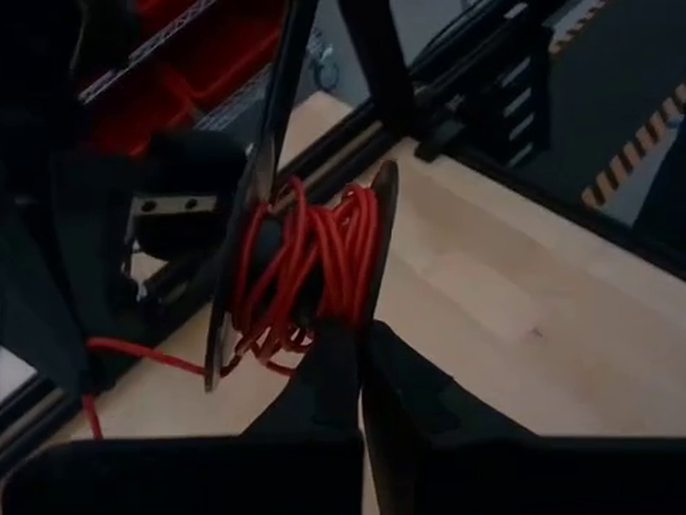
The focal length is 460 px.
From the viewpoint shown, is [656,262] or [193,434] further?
[193,434]

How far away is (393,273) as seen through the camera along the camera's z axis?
0.42 metres

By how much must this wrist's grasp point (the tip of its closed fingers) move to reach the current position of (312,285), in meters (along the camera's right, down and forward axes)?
(-0.014, -0.013, 0.003)

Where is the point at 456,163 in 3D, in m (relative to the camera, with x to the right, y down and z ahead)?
(0.114, -0.094, 0.469)

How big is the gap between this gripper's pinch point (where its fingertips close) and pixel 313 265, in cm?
2.2

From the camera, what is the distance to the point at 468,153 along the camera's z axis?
0.47 metres

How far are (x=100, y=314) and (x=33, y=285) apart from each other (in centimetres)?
2.0

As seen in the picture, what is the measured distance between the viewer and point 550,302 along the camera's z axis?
0.36 meters

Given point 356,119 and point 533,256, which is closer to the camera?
point 533,256

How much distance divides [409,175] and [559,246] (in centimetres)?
16.6

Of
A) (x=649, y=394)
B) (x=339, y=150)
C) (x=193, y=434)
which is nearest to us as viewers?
(x=649, y=394)

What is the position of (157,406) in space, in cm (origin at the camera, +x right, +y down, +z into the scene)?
(-17.3, 13.9, 42.2)

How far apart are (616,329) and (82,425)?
0.48m

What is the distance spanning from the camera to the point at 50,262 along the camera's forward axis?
0.13 m

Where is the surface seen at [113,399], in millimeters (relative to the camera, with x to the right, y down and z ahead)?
(-227, 141, 445)

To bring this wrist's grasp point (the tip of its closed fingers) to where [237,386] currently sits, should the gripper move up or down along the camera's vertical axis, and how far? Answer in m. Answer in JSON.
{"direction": "down", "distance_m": 0.095}

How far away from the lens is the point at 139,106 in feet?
5.47

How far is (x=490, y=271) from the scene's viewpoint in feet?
1.27

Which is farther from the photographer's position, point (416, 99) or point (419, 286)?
point (416, 99)

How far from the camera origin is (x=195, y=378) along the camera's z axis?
1.398 feet

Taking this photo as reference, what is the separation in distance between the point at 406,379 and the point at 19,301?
0.367ft

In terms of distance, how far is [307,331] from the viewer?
0.373 ft

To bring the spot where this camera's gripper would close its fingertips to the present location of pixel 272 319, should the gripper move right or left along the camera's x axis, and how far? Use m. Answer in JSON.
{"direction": "left", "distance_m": 0.023}

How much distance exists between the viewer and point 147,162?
185 millimetres

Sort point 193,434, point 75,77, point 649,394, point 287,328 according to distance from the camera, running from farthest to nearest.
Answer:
point 193,434 > point 649,394 > point 75,77 > point 287,328

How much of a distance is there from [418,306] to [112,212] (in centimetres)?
28.0

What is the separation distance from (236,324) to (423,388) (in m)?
0.06
